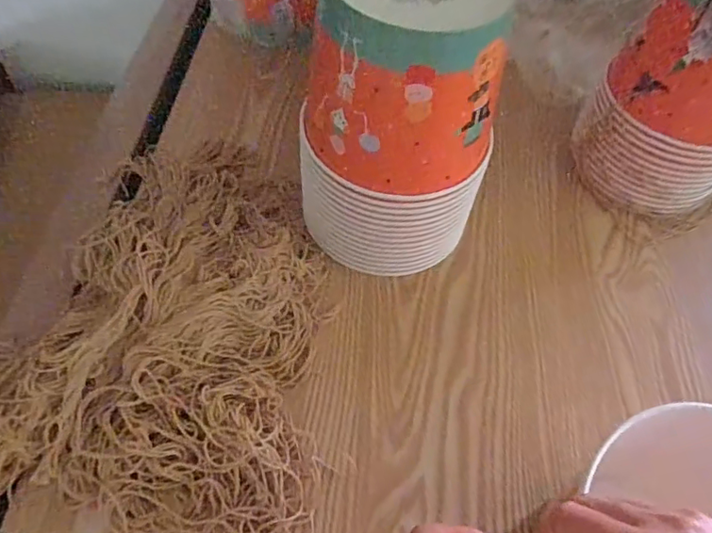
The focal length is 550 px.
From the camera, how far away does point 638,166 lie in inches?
21.02

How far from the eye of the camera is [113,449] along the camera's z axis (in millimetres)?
380

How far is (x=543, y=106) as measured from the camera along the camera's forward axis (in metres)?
0.643

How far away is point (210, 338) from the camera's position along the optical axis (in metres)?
0.426

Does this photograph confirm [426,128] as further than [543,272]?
No

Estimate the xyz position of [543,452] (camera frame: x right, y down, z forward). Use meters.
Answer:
(0.150, 0.148, 0.426)

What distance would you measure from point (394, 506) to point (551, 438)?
0.138 meters

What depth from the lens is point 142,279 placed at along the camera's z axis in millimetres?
422

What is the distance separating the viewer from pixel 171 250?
45.1 cm

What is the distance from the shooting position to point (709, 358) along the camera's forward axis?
18.63 inches

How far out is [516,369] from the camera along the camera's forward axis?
1.528 feet

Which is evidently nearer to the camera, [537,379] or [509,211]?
[537,379]

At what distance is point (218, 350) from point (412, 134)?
22.0 centimetres

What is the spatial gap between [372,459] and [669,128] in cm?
40.1

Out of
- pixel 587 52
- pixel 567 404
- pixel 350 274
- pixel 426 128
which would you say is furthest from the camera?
pixel 587 52

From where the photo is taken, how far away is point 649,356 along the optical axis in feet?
1.564

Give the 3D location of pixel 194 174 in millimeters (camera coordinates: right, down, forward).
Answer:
(-152, -87, 526)

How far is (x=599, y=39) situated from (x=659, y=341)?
1.302 ft

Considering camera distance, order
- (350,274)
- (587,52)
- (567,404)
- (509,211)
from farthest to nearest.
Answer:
(587,52)
(509,211)
(350,274)
(567,404)

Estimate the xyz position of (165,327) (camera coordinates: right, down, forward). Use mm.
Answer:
(-144, 46, 419)

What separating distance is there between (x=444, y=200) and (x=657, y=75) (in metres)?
0.222

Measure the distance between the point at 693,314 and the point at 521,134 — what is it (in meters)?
0.264

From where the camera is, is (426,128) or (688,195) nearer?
(426,128)
